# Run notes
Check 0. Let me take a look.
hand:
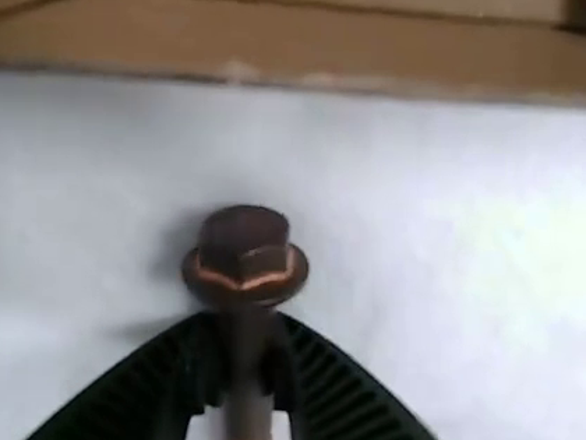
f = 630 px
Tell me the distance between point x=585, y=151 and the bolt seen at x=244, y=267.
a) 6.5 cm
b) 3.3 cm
a)
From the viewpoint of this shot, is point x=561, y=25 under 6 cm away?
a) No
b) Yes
a)
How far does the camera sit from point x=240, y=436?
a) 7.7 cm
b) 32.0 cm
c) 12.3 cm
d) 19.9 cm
c)
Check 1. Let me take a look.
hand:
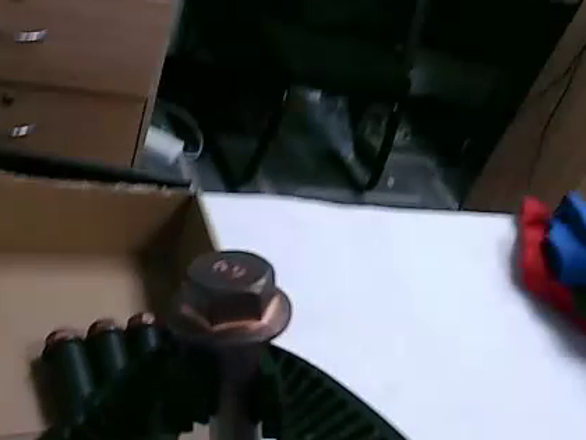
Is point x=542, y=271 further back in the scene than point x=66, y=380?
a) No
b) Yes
b)
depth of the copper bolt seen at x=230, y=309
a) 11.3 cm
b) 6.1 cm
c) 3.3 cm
a)
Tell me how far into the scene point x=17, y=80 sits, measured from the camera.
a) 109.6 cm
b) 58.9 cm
a)
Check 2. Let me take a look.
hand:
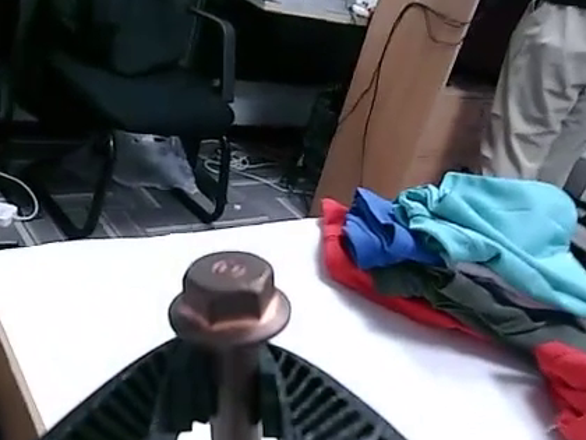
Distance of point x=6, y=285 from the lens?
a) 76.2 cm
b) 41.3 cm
b)
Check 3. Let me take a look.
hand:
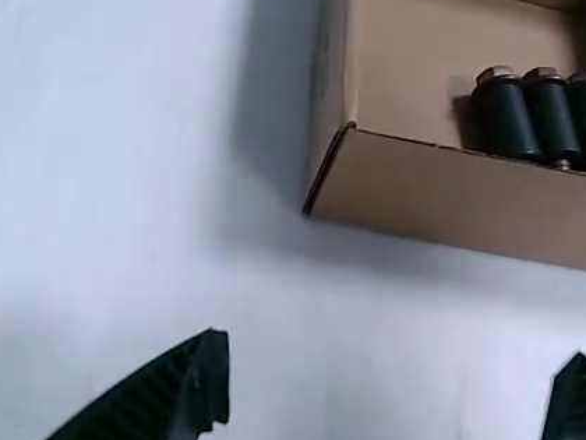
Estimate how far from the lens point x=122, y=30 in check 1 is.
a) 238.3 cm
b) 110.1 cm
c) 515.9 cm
b)
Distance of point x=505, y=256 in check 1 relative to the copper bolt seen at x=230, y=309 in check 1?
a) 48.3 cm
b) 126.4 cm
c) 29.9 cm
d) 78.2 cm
a)
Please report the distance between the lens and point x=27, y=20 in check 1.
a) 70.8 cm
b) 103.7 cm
b)
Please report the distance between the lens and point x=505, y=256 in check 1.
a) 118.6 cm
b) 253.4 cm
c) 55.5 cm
c)
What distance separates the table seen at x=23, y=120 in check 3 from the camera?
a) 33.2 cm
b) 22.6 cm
b)
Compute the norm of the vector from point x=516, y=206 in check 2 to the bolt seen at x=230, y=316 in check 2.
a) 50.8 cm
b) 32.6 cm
a)
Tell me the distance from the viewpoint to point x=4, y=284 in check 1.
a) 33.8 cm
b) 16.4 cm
a)
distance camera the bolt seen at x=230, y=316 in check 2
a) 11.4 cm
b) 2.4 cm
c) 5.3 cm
a)
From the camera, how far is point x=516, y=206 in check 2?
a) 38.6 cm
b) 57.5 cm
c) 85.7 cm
b)
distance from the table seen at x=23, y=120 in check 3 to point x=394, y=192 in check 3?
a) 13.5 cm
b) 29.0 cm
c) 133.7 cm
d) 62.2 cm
a)
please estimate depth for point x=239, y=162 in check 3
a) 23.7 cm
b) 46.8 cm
a)
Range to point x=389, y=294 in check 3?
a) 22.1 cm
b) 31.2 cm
a)
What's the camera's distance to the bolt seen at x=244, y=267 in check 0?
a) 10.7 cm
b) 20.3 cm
a)
